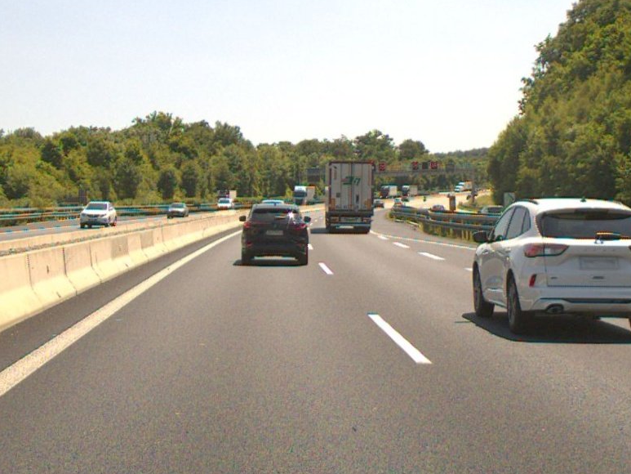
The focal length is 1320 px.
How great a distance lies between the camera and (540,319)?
15296mm

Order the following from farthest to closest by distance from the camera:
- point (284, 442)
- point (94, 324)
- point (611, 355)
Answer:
point (94, 324)
point (611, 355)
point (284, 442)

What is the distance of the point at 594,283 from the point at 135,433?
7440 millimetres

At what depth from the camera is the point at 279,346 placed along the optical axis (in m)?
14.8

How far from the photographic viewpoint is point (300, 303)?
2104cm

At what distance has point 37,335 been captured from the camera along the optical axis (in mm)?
15552

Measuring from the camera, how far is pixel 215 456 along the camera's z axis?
807cm

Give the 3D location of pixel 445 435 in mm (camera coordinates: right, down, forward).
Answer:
(869, 1268, 8940)

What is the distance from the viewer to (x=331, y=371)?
12762mm

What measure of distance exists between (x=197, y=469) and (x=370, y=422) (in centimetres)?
214

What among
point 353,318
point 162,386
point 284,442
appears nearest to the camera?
point 284,442

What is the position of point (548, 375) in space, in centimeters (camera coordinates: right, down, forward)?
(216, 122, 1235)

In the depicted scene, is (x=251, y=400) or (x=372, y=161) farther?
(x=372, y=161)

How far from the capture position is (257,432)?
8977 millimetres

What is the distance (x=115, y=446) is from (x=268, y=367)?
4369 millimetres

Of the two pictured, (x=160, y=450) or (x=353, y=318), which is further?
(x=353, y=318)

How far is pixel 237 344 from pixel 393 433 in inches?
239

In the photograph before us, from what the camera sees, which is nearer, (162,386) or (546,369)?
(162,386)

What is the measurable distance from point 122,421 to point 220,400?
1.25 meters

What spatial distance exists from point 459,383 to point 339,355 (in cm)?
244

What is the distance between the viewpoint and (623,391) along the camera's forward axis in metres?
11.3

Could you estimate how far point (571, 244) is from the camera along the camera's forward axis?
1490 cm

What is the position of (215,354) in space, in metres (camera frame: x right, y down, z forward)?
(-1.07, 1.20, 14.14)
